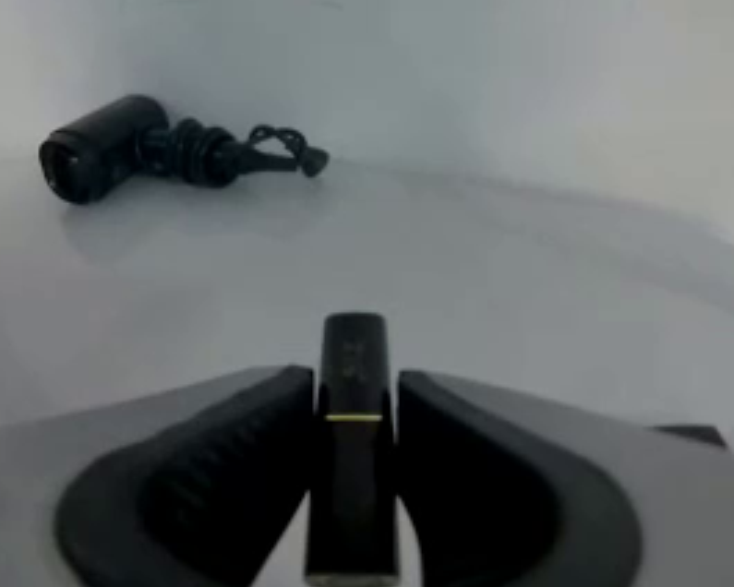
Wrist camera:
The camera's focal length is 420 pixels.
point column 292, row 76 or point column 270, row 247 in front	Point column 270, row 247
distance from camera to point column 98, row 137	302 millimetres
point column 162, row 200 z-depth	339 millimetres
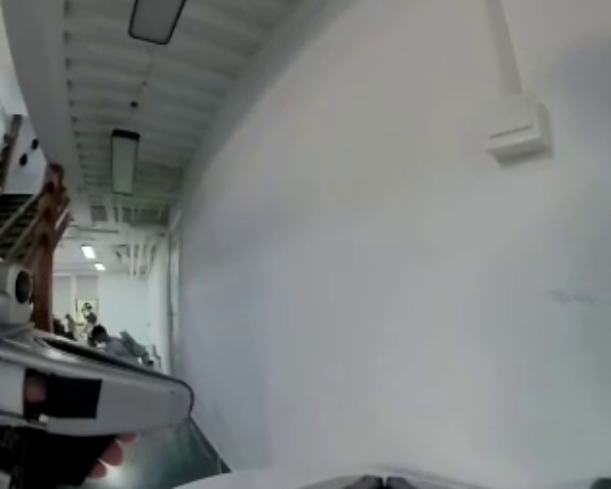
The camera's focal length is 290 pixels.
point column 553, row 162 or point column 431, row 233 in front	Point column 553, row 162
distance from camera to point column 375, row 455	517 millimetres
point column 350, row 97 z-depth	811 millimetres
